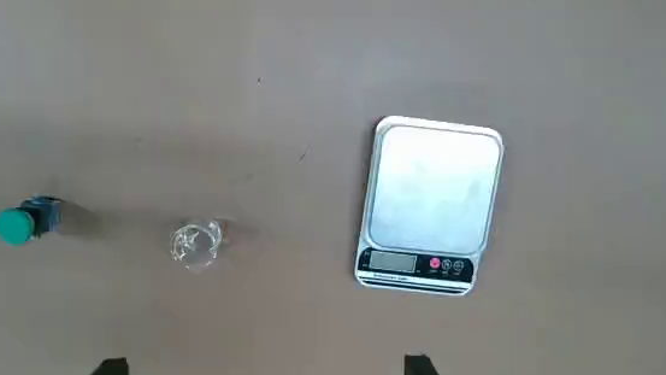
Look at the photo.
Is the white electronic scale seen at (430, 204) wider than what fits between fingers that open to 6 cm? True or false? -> True
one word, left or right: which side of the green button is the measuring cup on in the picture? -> right
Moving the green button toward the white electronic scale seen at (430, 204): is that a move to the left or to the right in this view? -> right
